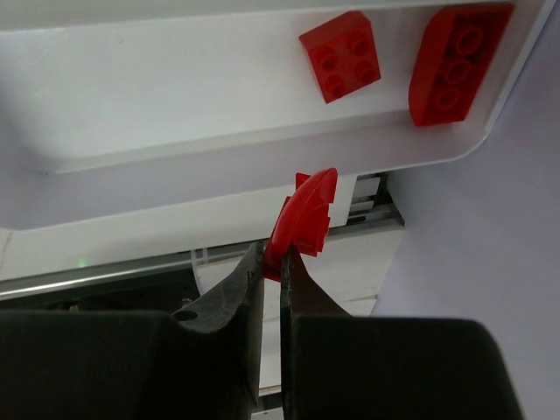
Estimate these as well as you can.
From where the camera stands, is the white divided tray or the red arched lego near (302, 223) closer?
Answer:
Looking at the white divided tray and the red arched lego near (302, 223), the camera sits closer to the red arched lego.
What's the grasp width for the red square lego near (339, 45) (millimetres)?
Answer:
The real-world width of the red square lego near (339, 45) is close to 31 mm.
What distance separates the red square lego near (339, 45) from the camera (millimetres)?
Answer:
In camera coordinates, the red square lego near (339, 45) has a depth of 162 mm.
